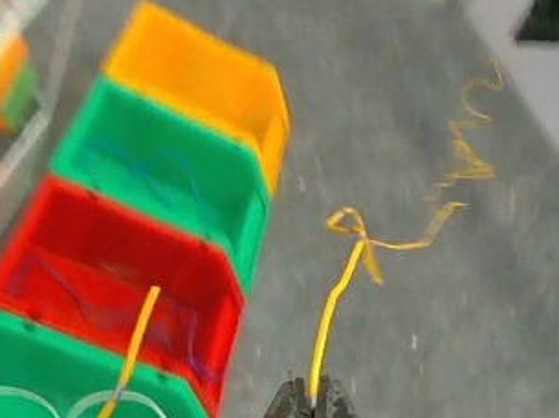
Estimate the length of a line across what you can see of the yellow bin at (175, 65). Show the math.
Real span ≈ 18.3 cm
Opposite edges: (126, 26), (286, 140)
Span in the image = √((286 - 126)² + (140 - 26)²) = 196 px
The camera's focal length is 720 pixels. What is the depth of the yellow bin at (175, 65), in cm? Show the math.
Distance = focal length · real span / span in the image = 720 · 18.3 / 196 = 67.2 cm
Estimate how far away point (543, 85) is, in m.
1.113
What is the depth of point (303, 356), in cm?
63.7
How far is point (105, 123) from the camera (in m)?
0.609
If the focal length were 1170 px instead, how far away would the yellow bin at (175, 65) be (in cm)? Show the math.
Distance = focal length · real span / span in the image = 1170 · 18.3 / 196 = 109.2 cm
